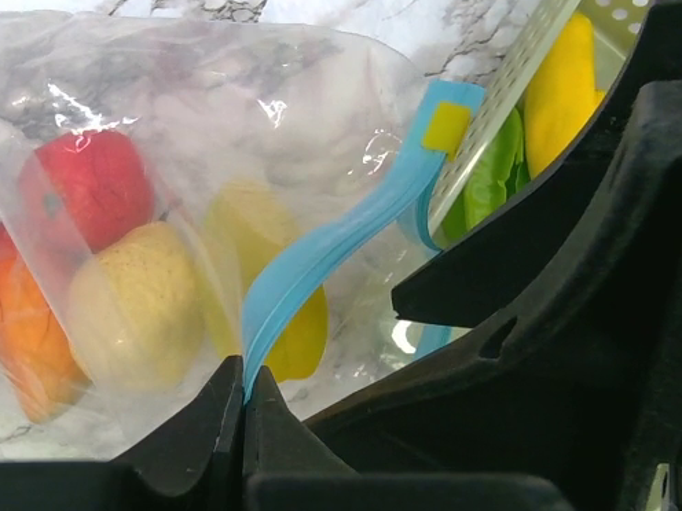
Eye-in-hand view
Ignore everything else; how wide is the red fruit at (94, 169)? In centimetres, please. 6.6
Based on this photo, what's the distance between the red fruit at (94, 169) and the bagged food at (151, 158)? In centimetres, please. 5.0
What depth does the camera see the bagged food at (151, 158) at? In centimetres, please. 32.3
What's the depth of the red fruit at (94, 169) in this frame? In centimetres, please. 28.2
